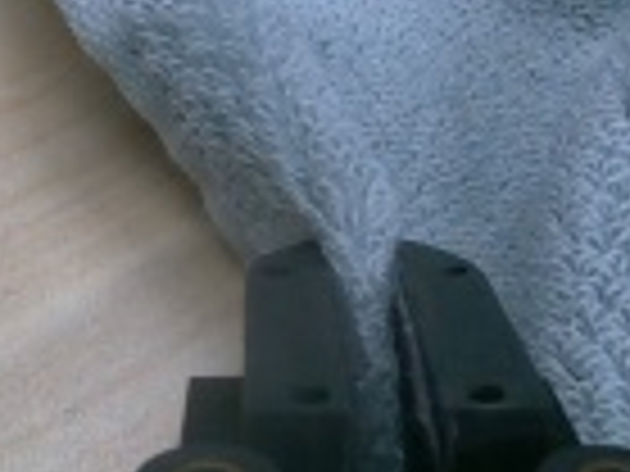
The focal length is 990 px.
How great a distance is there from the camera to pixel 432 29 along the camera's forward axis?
0.472ft

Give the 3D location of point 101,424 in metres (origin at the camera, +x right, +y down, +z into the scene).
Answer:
(-0.025, 0.022, 0.111)

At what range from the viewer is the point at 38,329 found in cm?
11.5

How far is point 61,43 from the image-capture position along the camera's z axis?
12.7cm

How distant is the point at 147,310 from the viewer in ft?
0.396

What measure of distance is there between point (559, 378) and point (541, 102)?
0.172 feet

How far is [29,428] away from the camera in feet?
0.357

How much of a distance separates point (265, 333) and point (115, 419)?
0.110 ft

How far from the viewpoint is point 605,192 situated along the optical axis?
11.3 centimetres

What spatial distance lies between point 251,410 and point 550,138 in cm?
7.0

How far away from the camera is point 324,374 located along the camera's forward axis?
0.082m

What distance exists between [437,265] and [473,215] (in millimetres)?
25

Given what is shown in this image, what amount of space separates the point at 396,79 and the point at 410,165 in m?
0.015

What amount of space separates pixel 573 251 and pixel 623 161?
17mm

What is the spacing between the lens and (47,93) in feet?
0.408

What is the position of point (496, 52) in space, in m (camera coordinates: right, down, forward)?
(0.026, -0.026, 0.144)

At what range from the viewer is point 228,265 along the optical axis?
0.111 meters

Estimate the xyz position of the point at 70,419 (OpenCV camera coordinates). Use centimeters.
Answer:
(-2.8, 2.1, 11.0)
